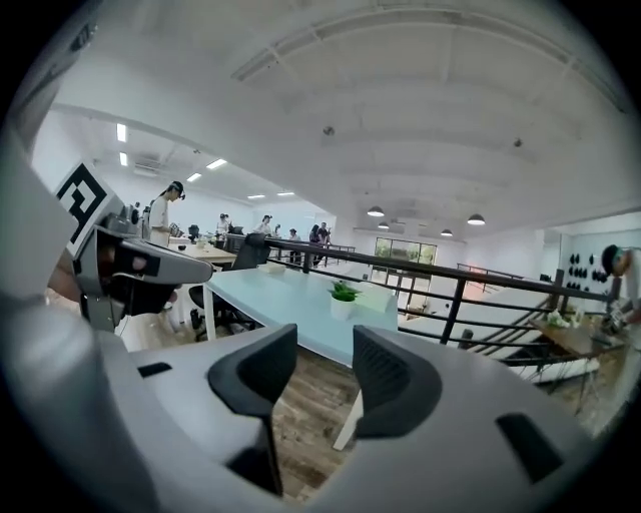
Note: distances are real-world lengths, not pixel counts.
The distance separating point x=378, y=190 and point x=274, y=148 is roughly 4.21 metres.
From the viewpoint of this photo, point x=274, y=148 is 2.42 metres away.
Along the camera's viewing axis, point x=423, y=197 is 5.01 metres out.
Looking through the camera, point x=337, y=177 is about 4.78 metres away.
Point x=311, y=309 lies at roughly 0.70 metres from the camera.
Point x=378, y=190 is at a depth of 5.42 metres.
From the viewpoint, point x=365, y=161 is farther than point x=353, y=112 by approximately 1.63 metres.
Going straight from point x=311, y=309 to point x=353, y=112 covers 3.46 metres.
